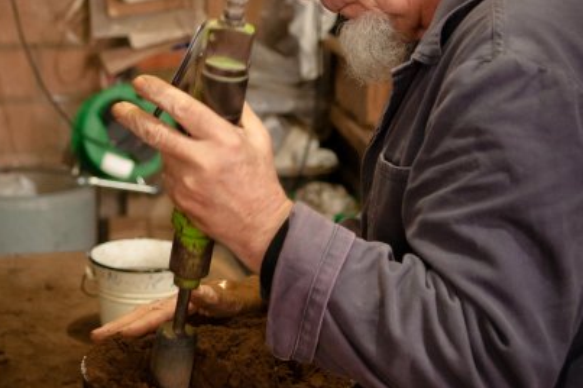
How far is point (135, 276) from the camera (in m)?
2.271
